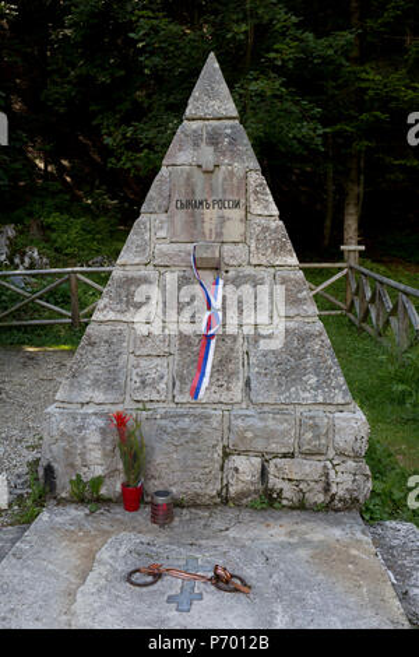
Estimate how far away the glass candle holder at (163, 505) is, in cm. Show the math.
Endpoints: (162, 489), (162, 526)
Real span ≈ 19.2 cm
Apparent span = 526 - 489 = 37 px
Focal length ≈ 530 px
Depth = focal length × real span / apparent span = 530 × 19.2 / 37 = 275.0 cm
